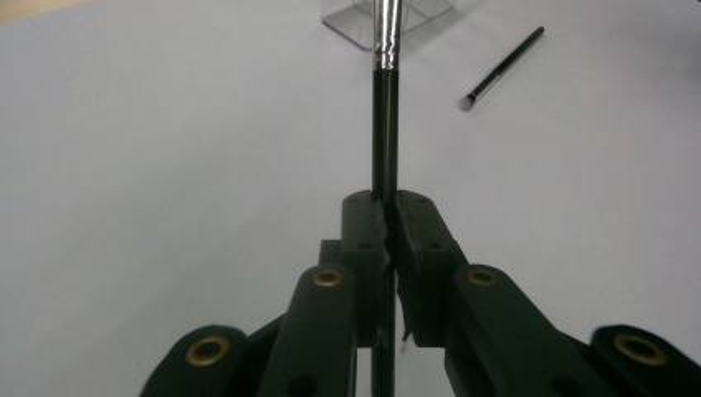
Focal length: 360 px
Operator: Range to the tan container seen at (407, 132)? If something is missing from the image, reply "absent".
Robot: absent
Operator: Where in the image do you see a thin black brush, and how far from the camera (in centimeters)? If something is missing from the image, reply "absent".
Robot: (384, 124), 9.7 cm
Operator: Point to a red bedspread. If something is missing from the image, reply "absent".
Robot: absent
